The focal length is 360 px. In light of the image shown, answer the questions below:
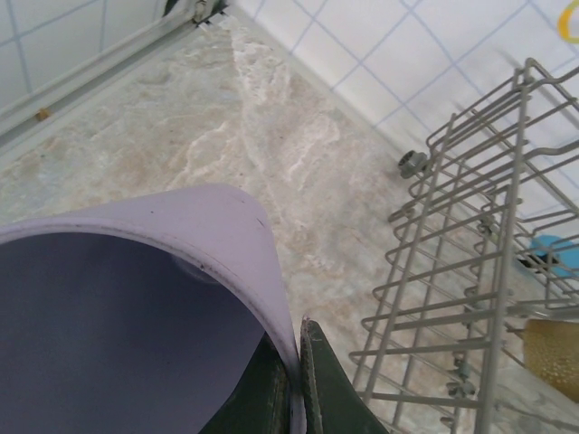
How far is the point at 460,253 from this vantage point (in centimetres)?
42.7

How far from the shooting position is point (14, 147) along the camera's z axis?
250mm

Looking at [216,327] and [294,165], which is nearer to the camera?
[216,327]

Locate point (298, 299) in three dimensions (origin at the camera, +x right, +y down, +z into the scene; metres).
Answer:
(0.009, 0.070, 0.307)

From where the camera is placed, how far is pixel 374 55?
405 millimetres

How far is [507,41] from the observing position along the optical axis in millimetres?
338

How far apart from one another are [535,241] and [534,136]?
16.9 cm

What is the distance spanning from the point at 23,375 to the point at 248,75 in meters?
0.34

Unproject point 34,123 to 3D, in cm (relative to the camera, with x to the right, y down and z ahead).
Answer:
(-22.1, -8.3, 30.6)

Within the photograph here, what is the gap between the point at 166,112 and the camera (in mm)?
316

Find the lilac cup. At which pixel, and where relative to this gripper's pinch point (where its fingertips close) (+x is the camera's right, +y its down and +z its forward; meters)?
[136, 307], offset (-0.061, 0.002, 0.043)

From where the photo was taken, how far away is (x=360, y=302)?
33.6 centimetres

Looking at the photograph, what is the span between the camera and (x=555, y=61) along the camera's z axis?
1.091 ft

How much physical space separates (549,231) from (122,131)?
51.6 centimetres

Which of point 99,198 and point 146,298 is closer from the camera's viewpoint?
point 146,298

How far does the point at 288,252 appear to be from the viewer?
0.32 m

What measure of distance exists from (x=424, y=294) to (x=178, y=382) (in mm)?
312

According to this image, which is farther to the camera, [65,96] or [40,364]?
[65,96]
